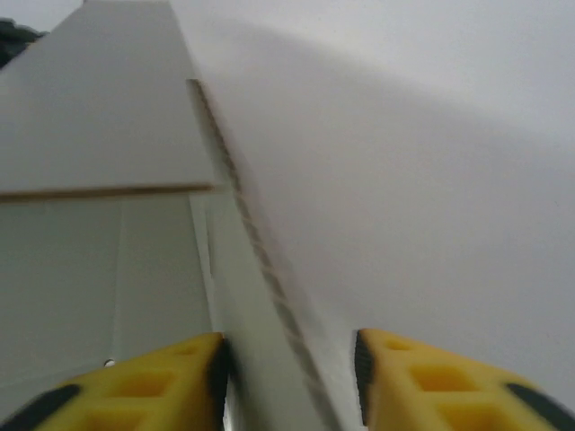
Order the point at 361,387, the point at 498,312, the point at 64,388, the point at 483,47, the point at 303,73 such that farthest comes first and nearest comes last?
the point at 303,73 > the point at 483,47 > the point at 498,312 > the point at 361,387 > the point at 64,388

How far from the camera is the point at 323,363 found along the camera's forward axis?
17.6 cm

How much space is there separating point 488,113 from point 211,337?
187 mm

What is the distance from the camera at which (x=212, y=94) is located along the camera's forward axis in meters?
0.260

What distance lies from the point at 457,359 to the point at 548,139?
6.23 inches

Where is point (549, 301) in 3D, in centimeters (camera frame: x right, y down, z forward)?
(11.6, 3.9, 15.5)

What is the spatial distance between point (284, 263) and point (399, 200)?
0.073 m

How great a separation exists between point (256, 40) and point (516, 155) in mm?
194

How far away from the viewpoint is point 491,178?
180 millimetres

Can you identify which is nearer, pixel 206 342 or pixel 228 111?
pixel 206 342

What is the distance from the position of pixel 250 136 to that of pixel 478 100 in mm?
139

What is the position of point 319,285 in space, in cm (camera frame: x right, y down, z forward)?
(1.6, 3.8, 18.9)

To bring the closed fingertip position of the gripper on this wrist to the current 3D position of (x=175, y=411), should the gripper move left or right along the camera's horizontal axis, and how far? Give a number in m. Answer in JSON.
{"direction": "left", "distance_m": 0.020}

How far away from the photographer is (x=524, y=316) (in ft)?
0.513

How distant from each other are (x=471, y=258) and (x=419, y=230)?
0.091ft

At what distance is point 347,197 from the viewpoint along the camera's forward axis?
0.201 metres

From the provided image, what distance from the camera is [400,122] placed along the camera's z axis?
0.675 ft

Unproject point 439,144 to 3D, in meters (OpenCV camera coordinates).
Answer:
(0.084, -0.039, 0.195)

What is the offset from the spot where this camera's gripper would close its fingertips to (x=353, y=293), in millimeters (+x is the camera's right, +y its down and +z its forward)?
(32, 5, 89)

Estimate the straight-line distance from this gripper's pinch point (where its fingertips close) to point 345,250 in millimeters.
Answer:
104

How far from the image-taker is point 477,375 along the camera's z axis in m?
0.066

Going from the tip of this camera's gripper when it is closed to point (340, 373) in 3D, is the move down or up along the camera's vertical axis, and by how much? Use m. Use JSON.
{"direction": "down", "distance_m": 0.042}

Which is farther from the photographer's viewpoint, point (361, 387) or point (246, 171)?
point (246, 171)

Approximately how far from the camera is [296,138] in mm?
224

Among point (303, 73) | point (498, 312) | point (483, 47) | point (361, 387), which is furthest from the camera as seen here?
point (303, 73)

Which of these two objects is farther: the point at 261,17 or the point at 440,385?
the point at 261,17

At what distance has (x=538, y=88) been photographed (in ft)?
0.613
